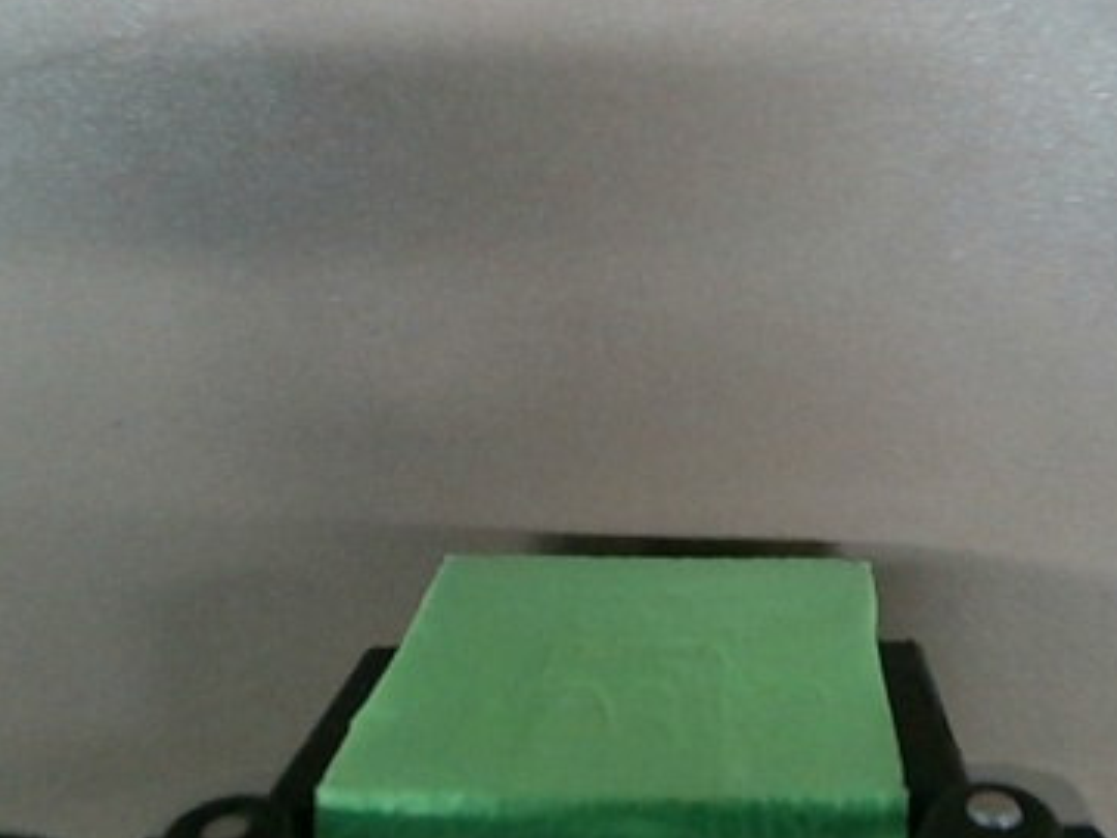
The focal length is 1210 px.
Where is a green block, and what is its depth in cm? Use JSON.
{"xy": [615, 777], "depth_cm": 11.5}
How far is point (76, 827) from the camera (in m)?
0.19
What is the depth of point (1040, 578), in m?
0.18
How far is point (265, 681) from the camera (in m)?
0.19
